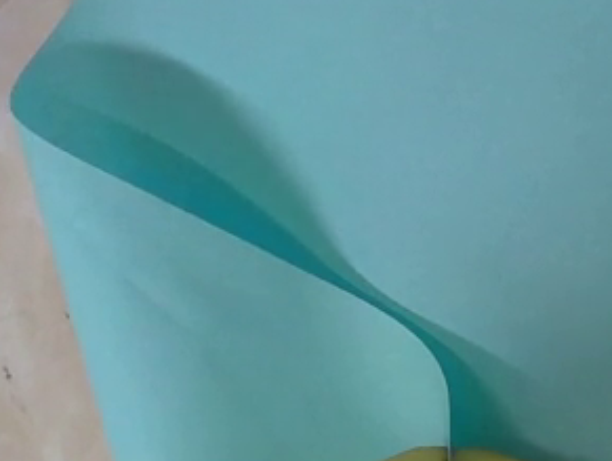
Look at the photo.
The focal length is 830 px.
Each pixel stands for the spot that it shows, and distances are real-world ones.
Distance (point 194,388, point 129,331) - 1.5 centimeters
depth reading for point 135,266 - 12.5 centimeters
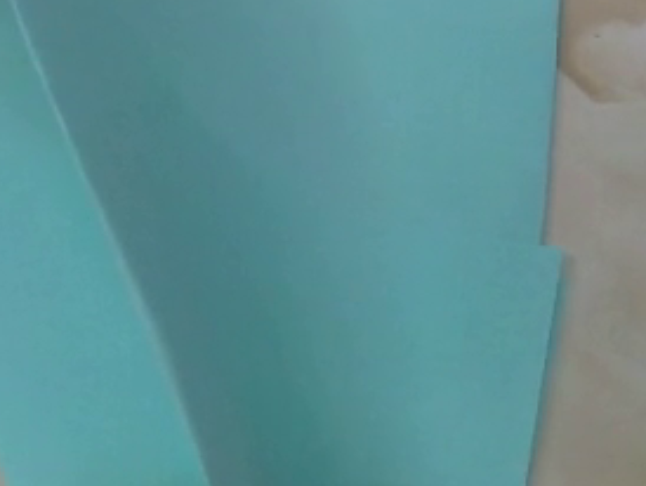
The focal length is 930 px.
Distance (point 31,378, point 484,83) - 6.9 centimeters
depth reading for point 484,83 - 12.5 centimeters
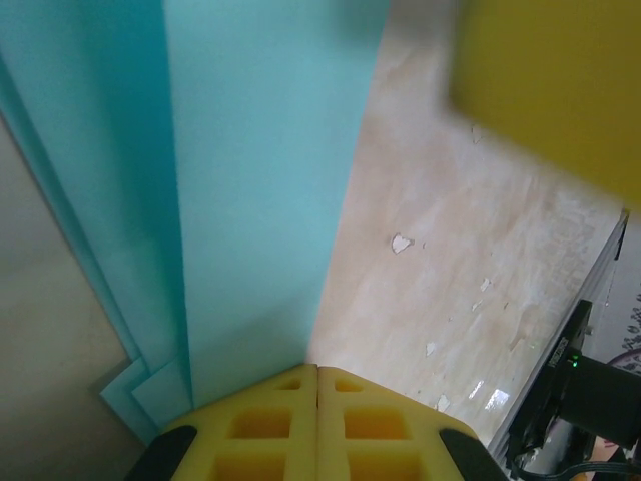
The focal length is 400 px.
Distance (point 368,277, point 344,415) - 4.2 centimeters
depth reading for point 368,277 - 10.4 centimeters
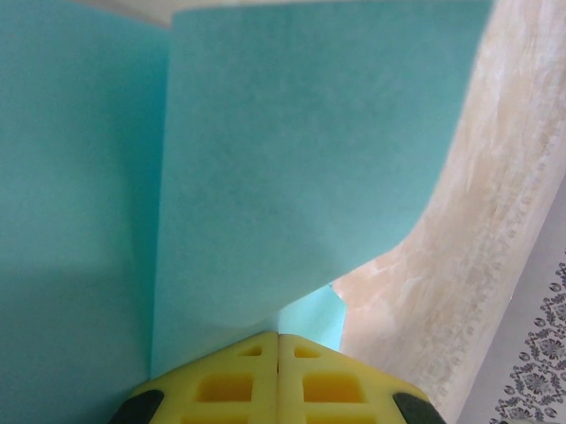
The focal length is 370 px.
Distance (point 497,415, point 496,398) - 2.4 centimeters
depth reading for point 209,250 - 6.7 centimeters
